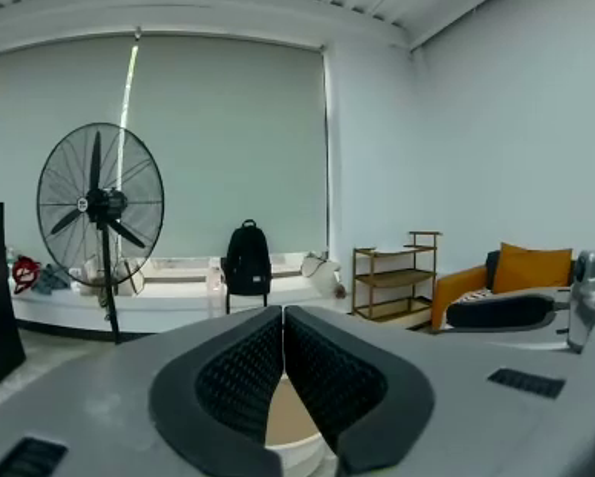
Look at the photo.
How far into the scene is the surface at (111, 71), counting from the camera?
=> approximately 3.6 ft
Which one is closer to the lens, the surface at (442, 305) or the surface at (370, 138), in this image?
=> the surface at (442, 305)
Has the surface at (195, 203) got more than 12 ft of space between it and the camera? Reply YES or NO.
=> NO
Tell me the distance from the viewpoint to the surface at (493, 190).
=> approximately 4.9 ft
